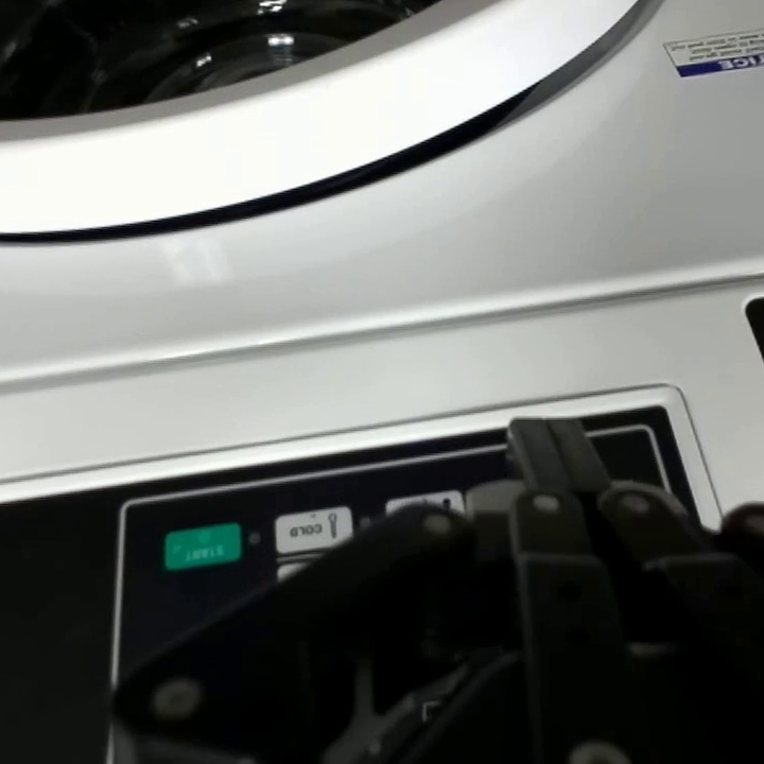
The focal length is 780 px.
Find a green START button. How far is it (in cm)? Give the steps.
Pixel: (204, 545)
Edges: (163, 553), (241, 540)
Size in the image = √((241 - 163)² + (553 - 540)²) = 79 px
True size ≈ 2.4 cm
Distance = focal length × true size / size in the image = 780 × 2.4 / 79 = 23.7 cm
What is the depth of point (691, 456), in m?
0.237
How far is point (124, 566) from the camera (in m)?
0.236
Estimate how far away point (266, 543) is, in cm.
23.5
